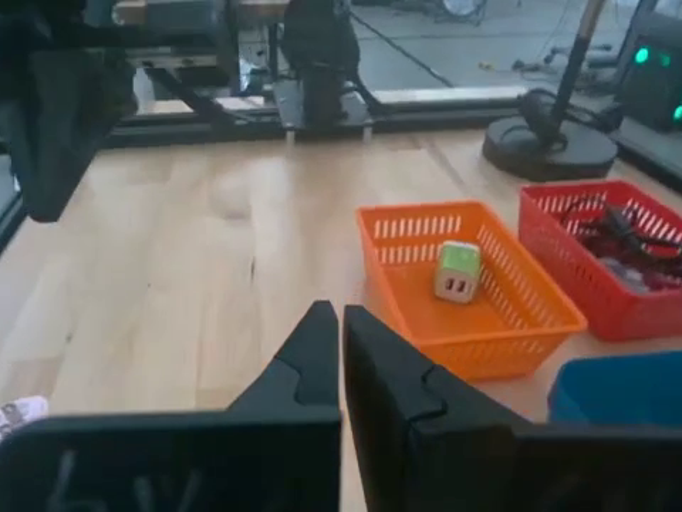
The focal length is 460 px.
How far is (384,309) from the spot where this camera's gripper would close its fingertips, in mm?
214

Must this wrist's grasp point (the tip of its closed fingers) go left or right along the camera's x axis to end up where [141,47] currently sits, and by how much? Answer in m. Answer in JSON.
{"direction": "left", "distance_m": 0.098}

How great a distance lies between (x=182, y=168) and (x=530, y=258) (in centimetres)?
41.1

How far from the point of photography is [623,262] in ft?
1.29

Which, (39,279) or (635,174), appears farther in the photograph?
(635,174)

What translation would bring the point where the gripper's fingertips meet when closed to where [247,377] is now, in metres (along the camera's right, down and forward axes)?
(-0.065, 0.063, 0.197)

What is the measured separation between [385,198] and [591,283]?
0.748 feet

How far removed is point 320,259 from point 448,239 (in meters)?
0.11

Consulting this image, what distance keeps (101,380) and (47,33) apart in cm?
21.0

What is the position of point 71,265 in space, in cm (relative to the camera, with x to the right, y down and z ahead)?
(-24.0, 0.8, 39.5)

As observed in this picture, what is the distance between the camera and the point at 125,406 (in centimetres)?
28.3

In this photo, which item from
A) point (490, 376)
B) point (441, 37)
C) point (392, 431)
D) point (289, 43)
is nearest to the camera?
point (392, 431)

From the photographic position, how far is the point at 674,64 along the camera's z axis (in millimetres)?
3020

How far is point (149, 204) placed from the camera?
1.589ft

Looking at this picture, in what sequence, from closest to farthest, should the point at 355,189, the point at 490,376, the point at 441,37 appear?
the point at 490,376
the point at 355,189
the point at 441,37

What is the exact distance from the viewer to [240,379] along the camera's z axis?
30.6 cm

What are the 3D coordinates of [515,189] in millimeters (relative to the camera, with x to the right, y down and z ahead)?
(197, -75, 542)

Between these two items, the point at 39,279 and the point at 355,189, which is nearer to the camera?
the point at 39,279

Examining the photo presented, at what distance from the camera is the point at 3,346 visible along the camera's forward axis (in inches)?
12.43

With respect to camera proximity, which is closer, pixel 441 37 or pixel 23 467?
pixel 23 467

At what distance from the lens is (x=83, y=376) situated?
29.9 cm

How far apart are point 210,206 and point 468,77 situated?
3417mm

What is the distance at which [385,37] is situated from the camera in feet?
13.89

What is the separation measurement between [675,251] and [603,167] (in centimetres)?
20.0

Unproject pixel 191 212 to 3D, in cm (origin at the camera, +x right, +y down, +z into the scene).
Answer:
(-15.7, -4.5, 47.4)

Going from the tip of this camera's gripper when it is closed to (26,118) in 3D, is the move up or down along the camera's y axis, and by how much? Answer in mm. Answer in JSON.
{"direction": "up", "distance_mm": 83}

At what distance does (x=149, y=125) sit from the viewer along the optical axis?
0.61m
